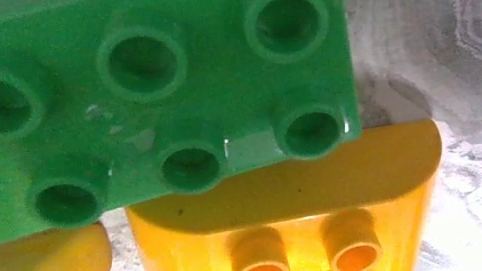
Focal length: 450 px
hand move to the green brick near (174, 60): left by 1.5cm, up by 5.1cm, back by 2.2cm
